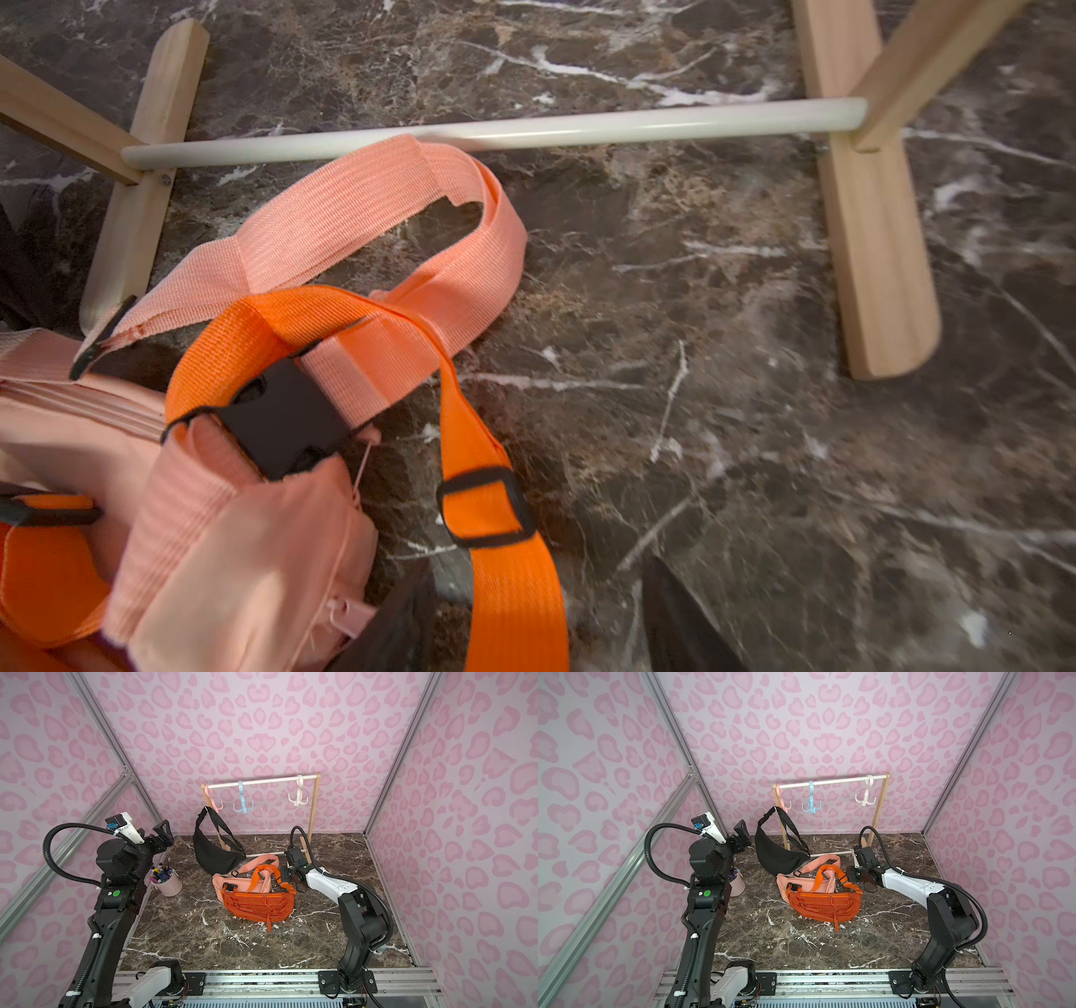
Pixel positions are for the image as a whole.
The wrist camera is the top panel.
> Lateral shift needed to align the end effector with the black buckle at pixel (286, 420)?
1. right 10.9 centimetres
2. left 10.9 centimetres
2
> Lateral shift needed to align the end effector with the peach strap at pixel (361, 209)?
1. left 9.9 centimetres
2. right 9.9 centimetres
1
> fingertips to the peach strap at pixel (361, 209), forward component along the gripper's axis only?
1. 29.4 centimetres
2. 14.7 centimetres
2
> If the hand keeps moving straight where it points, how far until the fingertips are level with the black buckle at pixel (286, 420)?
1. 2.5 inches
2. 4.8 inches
1
